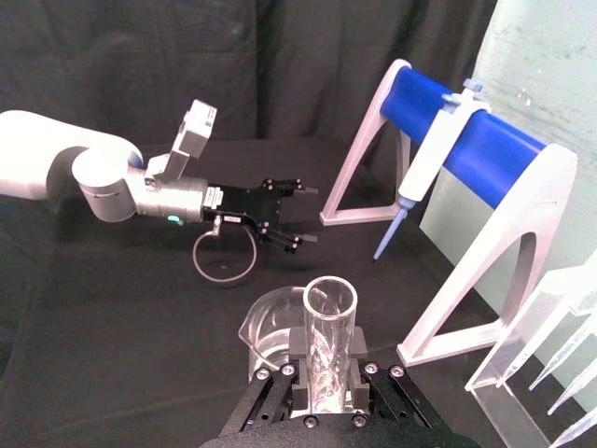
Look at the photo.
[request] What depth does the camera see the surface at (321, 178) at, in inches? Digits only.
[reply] 30.4
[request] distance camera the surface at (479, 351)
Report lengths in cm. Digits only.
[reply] 46.4
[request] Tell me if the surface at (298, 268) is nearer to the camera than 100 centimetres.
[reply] Yes.
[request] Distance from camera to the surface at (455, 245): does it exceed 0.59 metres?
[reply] Yes.
